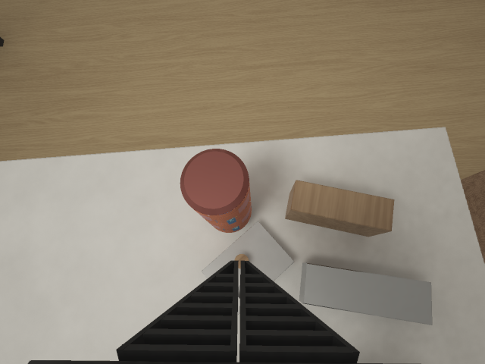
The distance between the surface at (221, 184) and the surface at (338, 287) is 17.1 centimeters.
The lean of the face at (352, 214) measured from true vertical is 90°.
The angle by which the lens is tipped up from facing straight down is 16°.
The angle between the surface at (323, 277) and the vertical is 90°.
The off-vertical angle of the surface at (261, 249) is 90°.
